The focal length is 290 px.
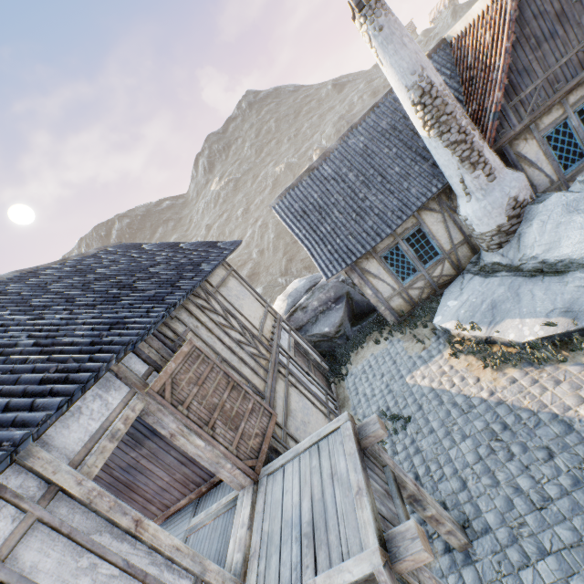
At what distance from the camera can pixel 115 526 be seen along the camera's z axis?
284 cm

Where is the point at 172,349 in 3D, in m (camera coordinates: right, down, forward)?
(-2.07, 1.00, 5.04)

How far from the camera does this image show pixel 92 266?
7504 millimetres

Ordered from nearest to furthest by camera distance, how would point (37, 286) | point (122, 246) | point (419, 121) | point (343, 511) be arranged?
point (343, 511) → point (37, 286) → point (419, 121) → point (122, 246)

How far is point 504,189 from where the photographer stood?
7.54 metres

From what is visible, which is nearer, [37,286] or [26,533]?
[26,533]

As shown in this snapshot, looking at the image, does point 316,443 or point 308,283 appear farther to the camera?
point 308,283

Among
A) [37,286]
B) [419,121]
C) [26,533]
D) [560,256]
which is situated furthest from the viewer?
[419,121]

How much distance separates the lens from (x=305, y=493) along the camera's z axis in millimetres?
3713

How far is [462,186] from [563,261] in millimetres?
2963

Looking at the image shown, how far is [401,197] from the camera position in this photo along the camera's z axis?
29.3ft

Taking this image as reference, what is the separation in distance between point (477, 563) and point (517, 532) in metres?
0.77

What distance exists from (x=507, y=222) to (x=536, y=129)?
2.58 meters

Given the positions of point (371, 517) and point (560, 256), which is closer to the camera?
point (371, 517)

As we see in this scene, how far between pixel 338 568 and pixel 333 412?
19.9ft

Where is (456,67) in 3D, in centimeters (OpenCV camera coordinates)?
(506, -689, 898)

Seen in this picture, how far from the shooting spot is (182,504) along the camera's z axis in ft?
18.5

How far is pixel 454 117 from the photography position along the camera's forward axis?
720 centimetres

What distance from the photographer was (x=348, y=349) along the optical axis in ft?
37.2

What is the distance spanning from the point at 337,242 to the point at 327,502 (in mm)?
7486

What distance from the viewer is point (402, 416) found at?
23.7 ft

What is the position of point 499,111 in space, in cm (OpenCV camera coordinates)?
(534, -463, 751)

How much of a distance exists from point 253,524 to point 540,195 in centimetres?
987
